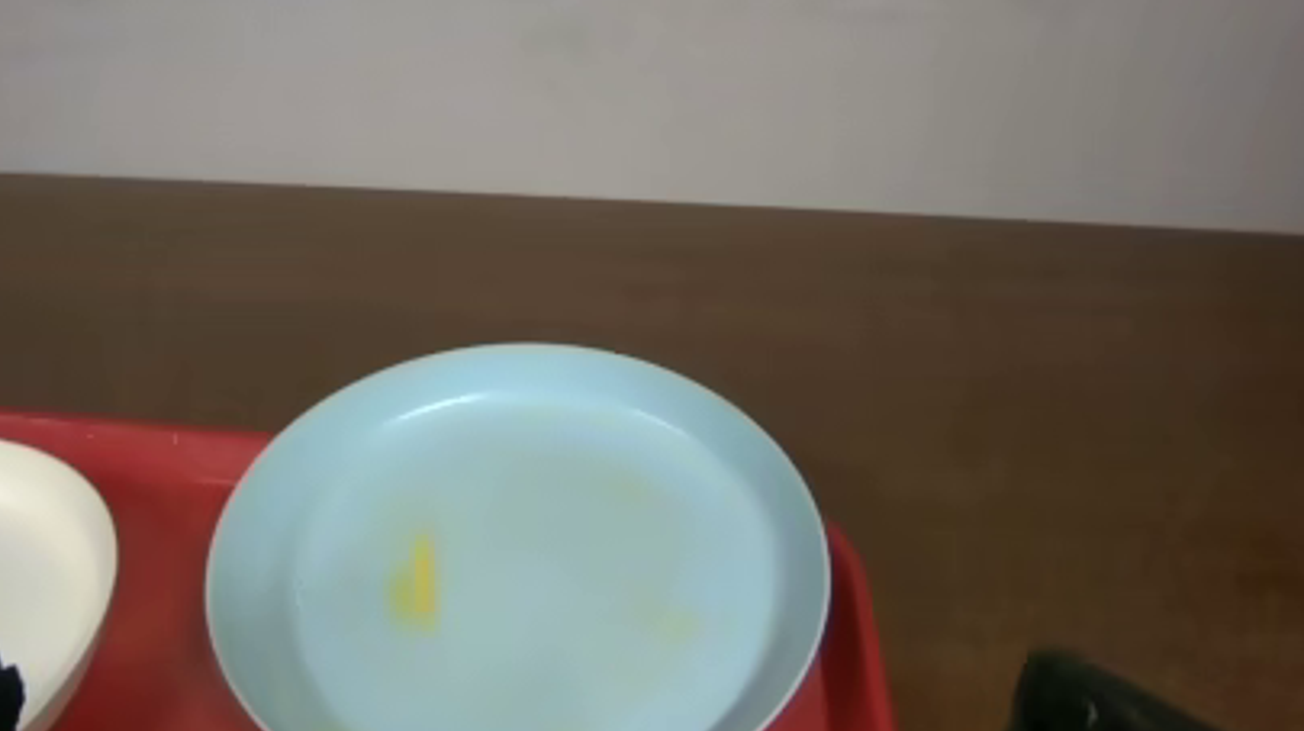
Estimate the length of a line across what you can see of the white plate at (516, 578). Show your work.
Actual size ≈ 18.3 cm
Edges: (207, 584), (825, 584)
Size in the image = 825 − 207 = 618 px
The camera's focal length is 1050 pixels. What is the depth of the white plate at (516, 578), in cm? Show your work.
Distance from the camera = focal length × actual size ÷ size in the image = 1050 × 18.3 ÷ 618 = 31.1 cm
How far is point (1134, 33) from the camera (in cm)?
53.6
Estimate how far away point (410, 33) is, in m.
0.600
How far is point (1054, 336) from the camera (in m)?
0.479
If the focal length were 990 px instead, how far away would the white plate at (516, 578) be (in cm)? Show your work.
Distance from the camera = focal length × actual size ÷ size in the image = 990 × 18.3 ÷ 618 = 29.3 cm
